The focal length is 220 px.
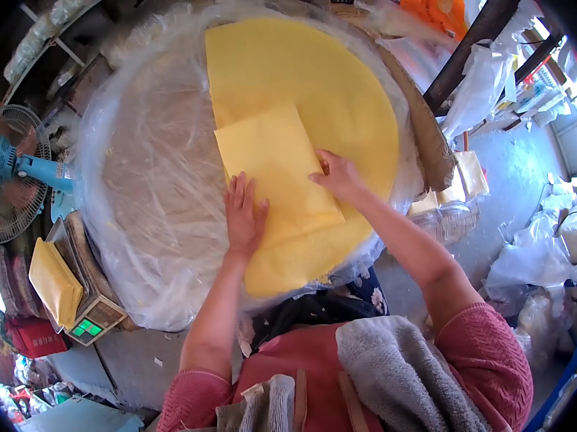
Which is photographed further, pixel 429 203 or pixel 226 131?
pixel 429 203

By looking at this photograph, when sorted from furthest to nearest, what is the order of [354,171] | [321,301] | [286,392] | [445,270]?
[321,301] > [354,171] > [445,270] > [286,392]

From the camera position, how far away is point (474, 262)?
104.9 cm

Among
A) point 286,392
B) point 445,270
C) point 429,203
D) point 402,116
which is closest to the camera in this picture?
point 286,392

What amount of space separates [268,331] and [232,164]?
0.380 metres

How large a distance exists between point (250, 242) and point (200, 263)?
12.6cm

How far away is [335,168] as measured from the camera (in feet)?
1.238

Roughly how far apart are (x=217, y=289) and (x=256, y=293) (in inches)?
4.15

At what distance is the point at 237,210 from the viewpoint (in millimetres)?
417

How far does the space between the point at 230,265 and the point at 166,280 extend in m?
0.169

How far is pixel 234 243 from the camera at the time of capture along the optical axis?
16.63 inches

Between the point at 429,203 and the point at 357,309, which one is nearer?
the point at 357,309

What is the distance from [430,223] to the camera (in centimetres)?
81.5

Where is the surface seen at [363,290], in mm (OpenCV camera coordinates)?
(167, 164, 451)

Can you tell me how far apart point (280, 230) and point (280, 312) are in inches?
7.36

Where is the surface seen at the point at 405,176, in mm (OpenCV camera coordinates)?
(264, -90, 445)

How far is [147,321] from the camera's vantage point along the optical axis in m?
0.392

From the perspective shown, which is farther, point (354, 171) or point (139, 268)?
point (139, 268)

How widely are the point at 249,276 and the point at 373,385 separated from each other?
1.119 feet

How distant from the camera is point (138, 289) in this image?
0.406 m

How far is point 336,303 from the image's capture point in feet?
1.291

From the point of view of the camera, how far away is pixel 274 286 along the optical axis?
43.8cm

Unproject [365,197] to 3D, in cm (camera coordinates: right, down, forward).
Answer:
(12.6, -3.1, 35.1)
